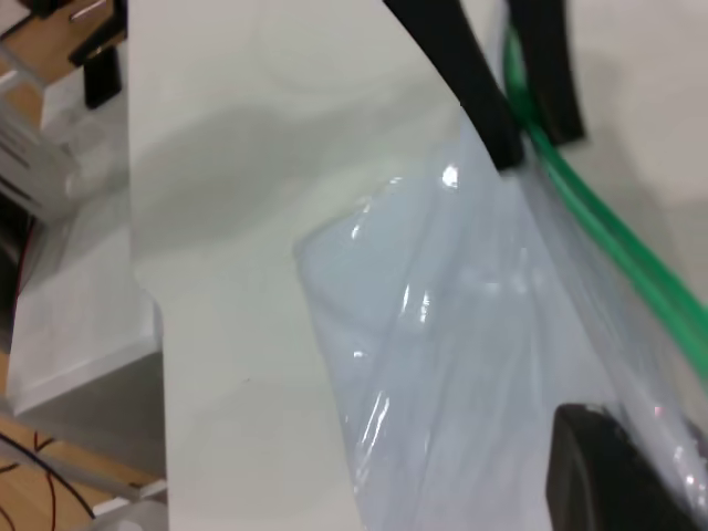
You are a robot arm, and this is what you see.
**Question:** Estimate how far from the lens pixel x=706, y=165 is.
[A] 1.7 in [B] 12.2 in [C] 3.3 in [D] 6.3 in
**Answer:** [B]

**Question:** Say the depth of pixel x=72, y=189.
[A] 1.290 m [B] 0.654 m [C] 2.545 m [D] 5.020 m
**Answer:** [A]

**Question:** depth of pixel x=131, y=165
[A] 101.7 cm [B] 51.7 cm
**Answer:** [B]

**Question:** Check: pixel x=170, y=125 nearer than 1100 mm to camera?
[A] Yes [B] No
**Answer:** [A]

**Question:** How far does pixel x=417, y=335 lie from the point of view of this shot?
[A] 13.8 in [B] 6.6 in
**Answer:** [A]

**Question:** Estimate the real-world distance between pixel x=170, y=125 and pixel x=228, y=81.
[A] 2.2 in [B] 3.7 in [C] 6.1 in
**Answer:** [A]

